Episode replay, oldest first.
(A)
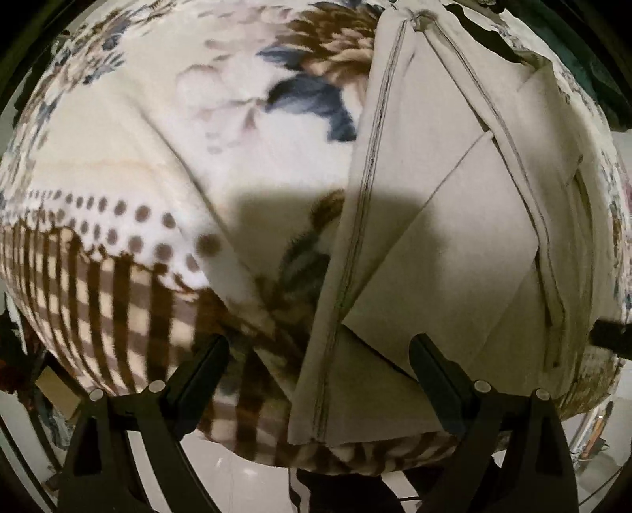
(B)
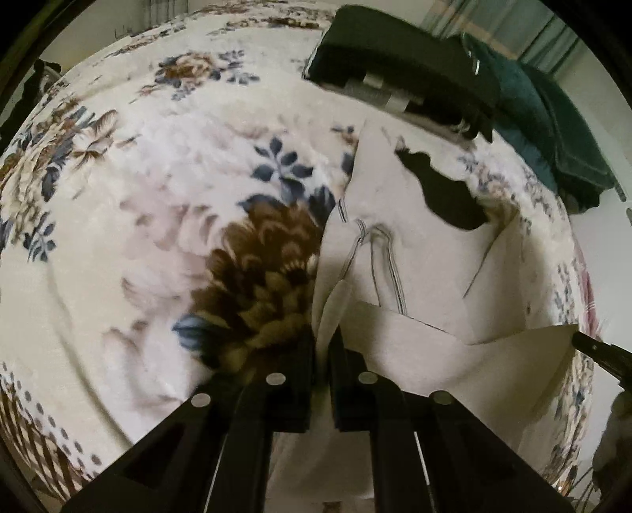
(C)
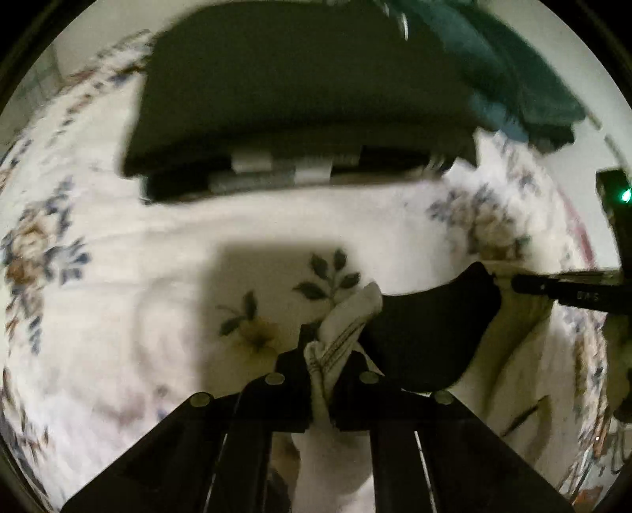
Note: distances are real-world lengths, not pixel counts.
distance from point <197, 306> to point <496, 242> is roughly 34cm
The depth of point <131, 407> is 12cm.
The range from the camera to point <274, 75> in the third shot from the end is 20cm.
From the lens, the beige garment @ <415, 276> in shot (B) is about 19cm away.
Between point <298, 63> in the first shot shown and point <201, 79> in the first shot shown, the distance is 12cm.
